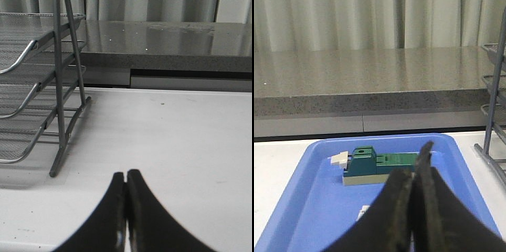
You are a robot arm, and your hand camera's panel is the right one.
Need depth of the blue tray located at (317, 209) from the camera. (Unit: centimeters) 47.6 cm
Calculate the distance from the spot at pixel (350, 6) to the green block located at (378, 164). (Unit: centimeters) 79.6 cm
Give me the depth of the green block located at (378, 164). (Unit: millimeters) 521 mm
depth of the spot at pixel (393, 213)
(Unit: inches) 3.5 in
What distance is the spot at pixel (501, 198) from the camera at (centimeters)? 47.5 cm
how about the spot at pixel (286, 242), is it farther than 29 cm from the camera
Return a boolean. true
